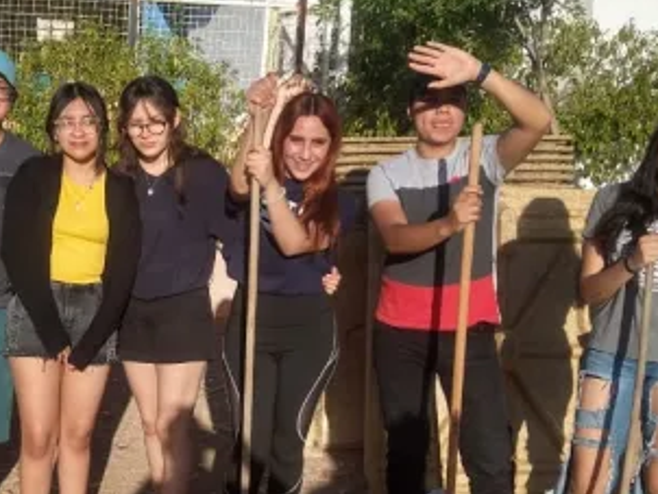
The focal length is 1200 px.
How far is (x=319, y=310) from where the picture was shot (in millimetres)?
4379

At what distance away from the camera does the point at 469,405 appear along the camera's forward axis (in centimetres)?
431

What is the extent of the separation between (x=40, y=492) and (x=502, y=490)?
1.69 metres

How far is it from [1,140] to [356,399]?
2508 mm

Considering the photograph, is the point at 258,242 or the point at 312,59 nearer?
the point at 258,242

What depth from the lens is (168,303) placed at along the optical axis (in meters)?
4.26

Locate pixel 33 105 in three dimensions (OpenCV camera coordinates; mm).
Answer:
(-2460, -1184, 9902)

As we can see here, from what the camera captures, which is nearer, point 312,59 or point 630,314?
point 630,314

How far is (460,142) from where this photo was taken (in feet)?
14.4

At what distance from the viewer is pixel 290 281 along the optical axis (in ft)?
14.2

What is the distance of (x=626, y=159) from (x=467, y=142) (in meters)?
8.05

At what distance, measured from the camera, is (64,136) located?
13.4ft

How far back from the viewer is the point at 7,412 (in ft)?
14.3

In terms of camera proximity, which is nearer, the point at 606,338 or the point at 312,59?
the point at 606,338

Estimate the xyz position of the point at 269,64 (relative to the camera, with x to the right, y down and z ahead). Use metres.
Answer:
(-0.62, -1.85, 12.34)

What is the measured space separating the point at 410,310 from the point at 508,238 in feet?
4.73

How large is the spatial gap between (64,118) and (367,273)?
2.00m

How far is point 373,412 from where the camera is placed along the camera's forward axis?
18.7ft

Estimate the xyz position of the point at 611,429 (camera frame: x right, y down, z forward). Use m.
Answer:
(0.94, 0.62, 4.17)

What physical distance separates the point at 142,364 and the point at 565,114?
341 inches

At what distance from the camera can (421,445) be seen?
445cm
